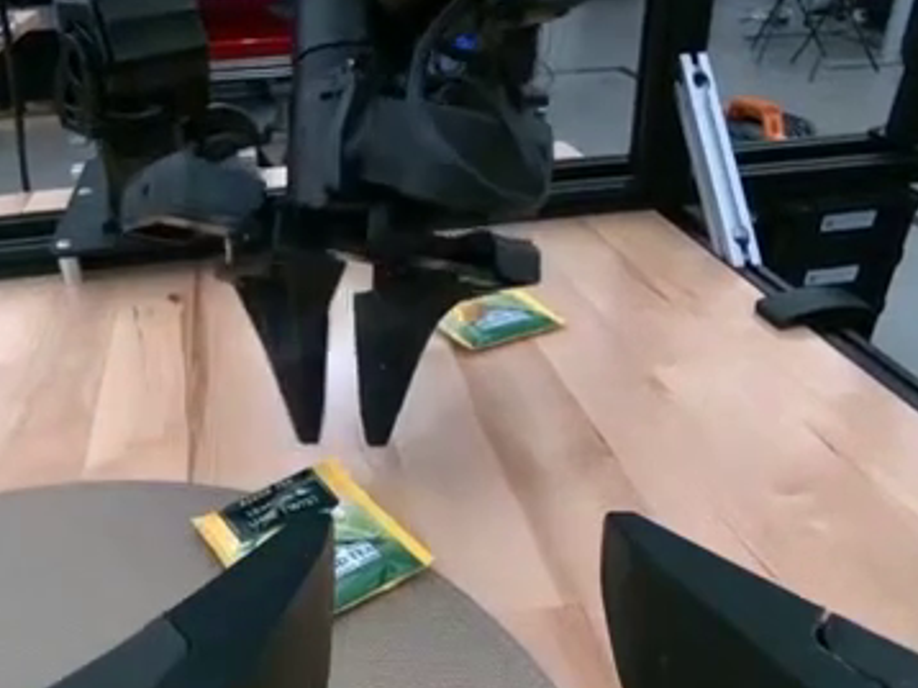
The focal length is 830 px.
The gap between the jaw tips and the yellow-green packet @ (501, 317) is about 36.8 cm.
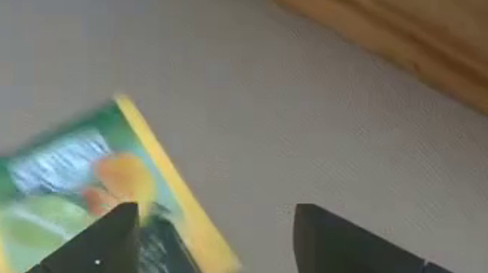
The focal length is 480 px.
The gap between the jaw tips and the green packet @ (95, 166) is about 6.4 cm.
